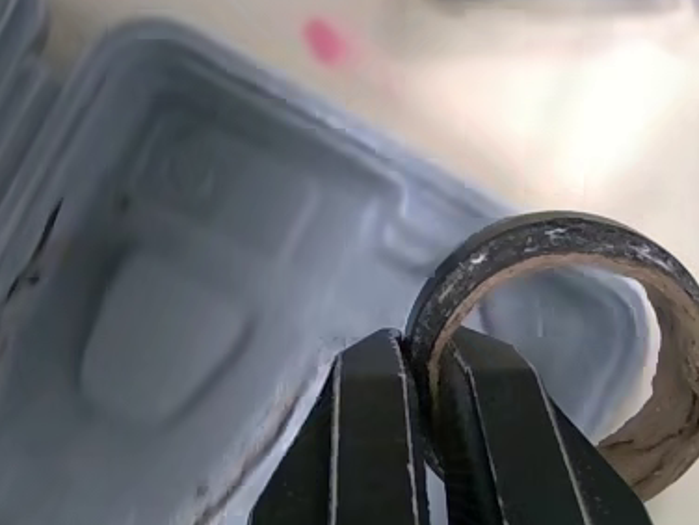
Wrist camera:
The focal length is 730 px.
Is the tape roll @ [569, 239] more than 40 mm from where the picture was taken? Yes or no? yes
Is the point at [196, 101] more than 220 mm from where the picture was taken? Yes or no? no
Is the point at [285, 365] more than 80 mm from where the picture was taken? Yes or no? yes
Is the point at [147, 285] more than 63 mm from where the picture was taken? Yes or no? yes
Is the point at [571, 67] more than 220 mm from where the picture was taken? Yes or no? no
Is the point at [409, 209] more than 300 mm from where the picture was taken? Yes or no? no
